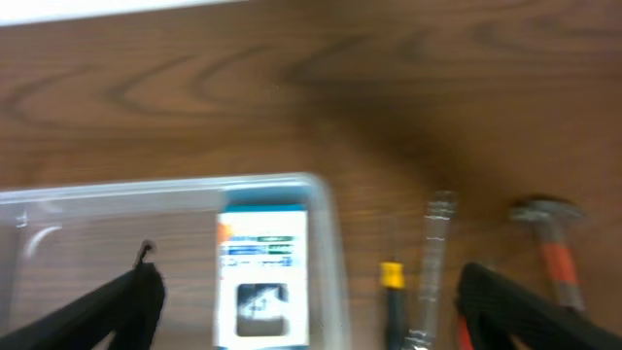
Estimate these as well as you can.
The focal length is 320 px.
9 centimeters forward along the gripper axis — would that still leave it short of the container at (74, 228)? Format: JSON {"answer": true}
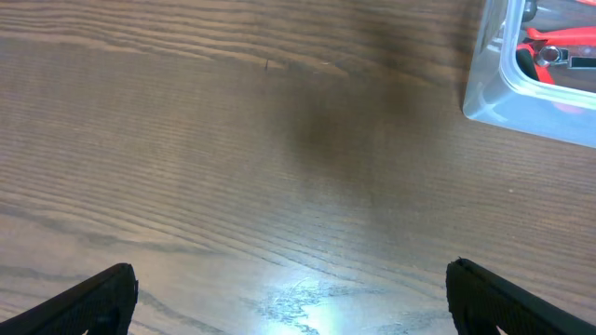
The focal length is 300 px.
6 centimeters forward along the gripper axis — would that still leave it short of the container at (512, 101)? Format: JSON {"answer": true}
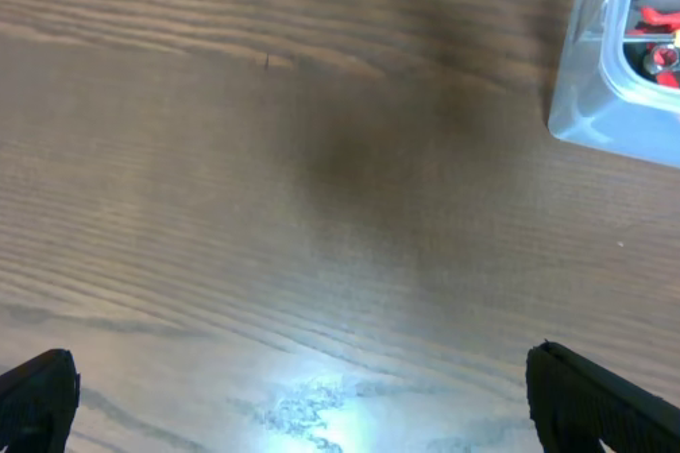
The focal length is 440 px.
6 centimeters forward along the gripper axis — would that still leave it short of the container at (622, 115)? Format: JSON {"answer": true}
